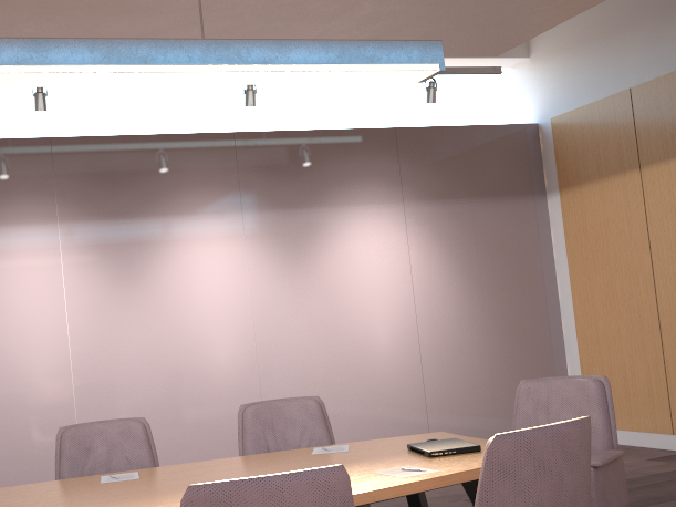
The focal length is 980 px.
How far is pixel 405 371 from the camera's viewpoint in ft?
28.9

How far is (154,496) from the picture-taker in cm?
370

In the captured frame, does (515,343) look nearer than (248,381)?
No

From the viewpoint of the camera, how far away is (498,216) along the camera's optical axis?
9383 millimetres

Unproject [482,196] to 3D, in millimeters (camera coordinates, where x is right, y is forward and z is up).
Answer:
(1345, 9334, 530)

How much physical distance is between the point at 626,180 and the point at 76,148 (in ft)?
15.2

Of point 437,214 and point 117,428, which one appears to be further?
point 437,214

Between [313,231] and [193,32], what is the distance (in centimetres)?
316

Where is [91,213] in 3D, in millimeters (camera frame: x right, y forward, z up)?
(-1985, 7775, 327)

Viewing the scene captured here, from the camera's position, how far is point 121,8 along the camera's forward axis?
5.11 meters

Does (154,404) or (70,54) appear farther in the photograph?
(154,404)

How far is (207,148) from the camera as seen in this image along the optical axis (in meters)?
8.25

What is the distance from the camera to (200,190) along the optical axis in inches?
322

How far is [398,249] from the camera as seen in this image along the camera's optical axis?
29.2 feet

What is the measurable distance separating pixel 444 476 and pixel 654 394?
5406mm

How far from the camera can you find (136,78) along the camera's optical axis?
3899 millimetres

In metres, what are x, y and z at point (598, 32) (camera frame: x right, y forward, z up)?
(2.26, 8.84, 1.93)

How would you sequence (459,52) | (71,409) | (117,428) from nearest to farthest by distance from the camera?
(117,428), (459,52), (71,409)

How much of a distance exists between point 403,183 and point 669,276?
2381mm

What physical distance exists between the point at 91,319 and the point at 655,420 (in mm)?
4786

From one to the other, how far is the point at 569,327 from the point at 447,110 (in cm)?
237

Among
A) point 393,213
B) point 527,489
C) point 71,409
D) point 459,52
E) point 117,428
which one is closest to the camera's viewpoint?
point 527,489

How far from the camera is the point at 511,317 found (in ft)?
30.6
